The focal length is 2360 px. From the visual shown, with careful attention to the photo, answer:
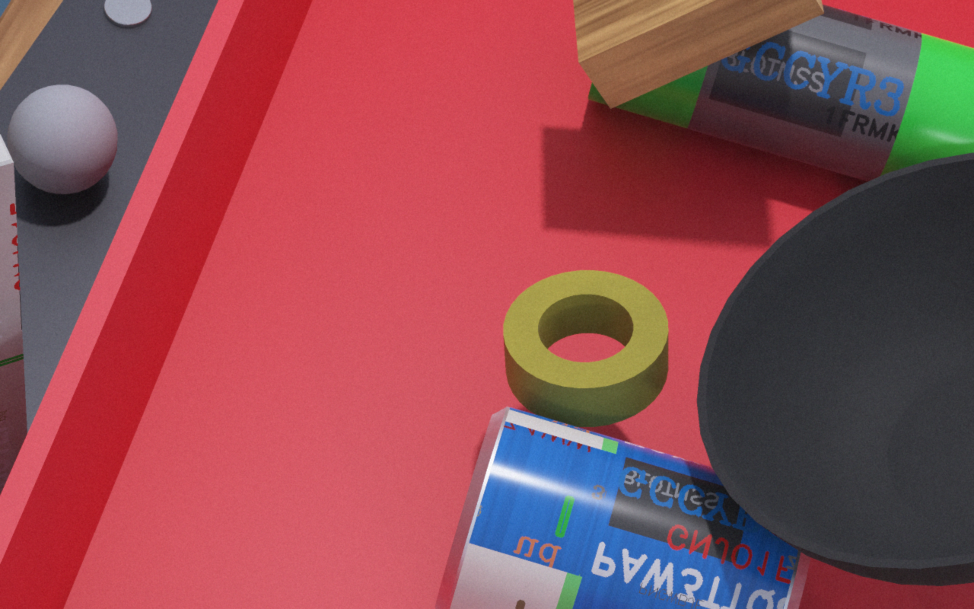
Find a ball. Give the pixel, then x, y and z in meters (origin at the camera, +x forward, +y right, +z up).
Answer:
(62,139), at (0.844, -0.151, 0.059)

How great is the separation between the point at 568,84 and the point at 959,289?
0.670 feet

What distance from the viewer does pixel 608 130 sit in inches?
36.32

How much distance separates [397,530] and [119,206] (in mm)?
167

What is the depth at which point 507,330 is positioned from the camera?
2.598 feet

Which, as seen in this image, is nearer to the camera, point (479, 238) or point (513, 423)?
point (513, 423)

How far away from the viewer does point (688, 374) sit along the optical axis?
2.838 ft

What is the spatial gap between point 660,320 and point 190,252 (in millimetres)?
166

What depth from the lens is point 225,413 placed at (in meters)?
0.83

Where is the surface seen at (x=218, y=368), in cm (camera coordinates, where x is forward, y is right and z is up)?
(83.9, -9.5, -2.3)

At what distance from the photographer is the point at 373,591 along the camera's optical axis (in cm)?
79.9

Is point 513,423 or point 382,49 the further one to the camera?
point 382,49

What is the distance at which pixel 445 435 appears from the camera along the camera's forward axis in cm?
83.7

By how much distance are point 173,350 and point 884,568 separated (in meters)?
0.28

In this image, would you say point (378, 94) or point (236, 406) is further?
point (378, 94)

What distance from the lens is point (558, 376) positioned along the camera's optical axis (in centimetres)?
77.6

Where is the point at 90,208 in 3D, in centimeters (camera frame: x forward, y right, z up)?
(87.3, -14.6, 3.6)

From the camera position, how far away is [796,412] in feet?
2.57
